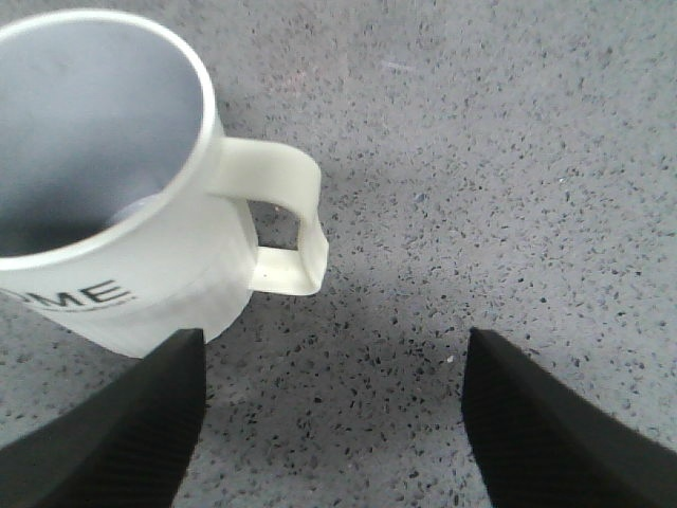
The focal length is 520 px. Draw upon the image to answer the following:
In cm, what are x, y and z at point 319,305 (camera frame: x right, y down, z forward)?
(-0.6, 2.6, 21.0)

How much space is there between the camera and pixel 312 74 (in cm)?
26.7

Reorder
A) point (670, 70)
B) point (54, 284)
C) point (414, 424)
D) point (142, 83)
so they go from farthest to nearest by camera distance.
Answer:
point (670, 70), point (414, 424), point (142, 83), point (54, 284)

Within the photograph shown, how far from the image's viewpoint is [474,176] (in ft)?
0.77

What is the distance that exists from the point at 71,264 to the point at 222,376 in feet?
0.31

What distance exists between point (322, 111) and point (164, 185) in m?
0.08

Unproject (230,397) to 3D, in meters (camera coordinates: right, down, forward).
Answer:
(-0.039, 0.058, 0.195)

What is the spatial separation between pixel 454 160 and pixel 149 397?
188 mm

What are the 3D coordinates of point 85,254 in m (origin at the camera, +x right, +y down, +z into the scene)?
(-0.056, 0.003, 0.117)

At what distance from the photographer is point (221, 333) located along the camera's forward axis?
207 mm

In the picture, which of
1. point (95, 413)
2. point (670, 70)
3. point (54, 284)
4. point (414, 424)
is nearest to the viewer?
point (95, 413)

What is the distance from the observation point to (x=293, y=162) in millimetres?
142

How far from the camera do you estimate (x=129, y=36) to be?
15.3 centimetres

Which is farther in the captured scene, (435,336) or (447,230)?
(447,230)

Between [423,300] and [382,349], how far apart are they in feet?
0.09

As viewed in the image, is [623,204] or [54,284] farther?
[623,204]

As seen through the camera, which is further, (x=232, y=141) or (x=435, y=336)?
(x=435, y=336)

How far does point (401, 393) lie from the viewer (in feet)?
0.63

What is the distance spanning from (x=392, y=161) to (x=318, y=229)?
0.08 metres

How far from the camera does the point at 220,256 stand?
0.16m

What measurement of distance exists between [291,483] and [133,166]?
136 mm

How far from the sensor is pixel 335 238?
224mm

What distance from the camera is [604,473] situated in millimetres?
64
